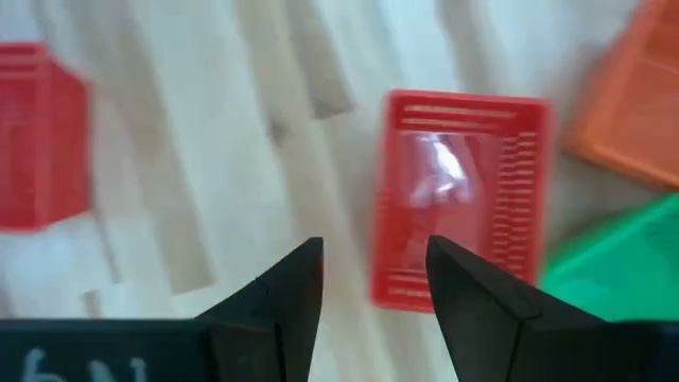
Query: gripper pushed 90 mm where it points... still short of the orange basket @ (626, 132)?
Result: Yes.
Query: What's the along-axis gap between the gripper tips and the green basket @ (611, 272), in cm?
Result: Around 15.5 cm forward.
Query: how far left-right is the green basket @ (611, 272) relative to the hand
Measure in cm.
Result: Around 22.3 cm right.
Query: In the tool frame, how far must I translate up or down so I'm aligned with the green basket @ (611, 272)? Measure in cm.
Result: The gripper should go 11.2 cm down.
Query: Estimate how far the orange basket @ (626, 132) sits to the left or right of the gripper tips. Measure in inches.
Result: About 9.1 in right, I think.
